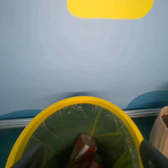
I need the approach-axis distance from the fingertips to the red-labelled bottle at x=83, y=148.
Still 11.9 centimetres.
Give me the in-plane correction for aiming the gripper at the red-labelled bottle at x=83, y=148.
Shift 1.6 centimetres left and 17.3 centimetres down.
